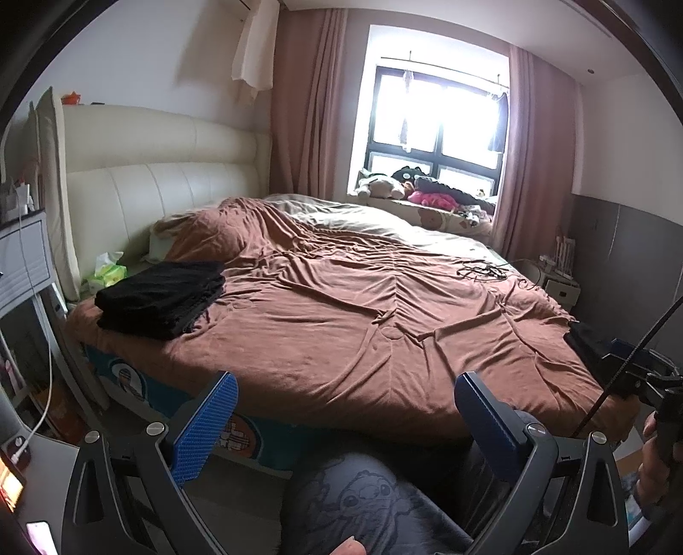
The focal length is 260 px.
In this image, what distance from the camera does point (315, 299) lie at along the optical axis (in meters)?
0.70

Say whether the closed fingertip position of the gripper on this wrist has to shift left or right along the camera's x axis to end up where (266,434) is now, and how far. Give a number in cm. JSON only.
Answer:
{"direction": "left", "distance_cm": 14.7}

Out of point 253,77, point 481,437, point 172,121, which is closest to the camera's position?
point 481,437

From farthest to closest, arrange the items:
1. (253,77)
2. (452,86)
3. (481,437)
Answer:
(452,86)
(253,77)
(481,437)

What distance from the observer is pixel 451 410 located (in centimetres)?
38.1

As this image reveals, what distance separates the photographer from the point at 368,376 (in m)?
0.44

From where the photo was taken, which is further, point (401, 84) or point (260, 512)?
point (401, 84)

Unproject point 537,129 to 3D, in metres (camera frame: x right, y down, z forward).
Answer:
(1.489, -1.270, 1.293)

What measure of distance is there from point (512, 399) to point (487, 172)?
2822 millimetres

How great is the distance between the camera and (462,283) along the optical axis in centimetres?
91.6

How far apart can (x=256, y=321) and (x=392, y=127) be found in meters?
2.67

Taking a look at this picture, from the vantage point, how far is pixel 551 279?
1441 millimetres

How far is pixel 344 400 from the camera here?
1.285 ft

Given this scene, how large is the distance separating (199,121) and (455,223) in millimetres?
1898

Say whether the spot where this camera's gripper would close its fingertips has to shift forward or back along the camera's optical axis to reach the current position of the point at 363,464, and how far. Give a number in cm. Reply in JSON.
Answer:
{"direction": "forward", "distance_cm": 18.9}

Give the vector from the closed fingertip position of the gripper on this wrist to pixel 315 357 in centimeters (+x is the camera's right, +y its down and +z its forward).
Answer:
(-5.3, 8.3, 34.9)

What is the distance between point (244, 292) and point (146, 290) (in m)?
0.29

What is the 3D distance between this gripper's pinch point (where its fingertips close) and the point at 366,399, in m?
0.30

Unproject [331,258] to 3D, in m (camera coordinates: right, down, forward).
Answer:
(-0.050, -0.143, 1.048)

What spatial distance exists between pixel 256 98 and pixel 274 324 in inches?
73.43

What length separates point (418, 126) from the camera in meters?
2.30

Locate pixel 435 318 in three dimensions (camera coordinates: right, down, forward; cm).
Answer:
(25.1, 6.6, 68.6)

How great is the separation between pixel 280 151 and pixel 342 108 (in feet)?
1.92

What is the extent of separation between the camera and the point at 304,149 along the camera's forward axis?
1.72 meters

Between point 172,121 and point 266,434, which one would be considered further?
point 172,121

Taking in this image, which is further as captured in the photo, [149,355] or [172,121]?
[172,121]

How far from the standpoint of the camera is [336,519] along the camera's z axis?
22.5 cm
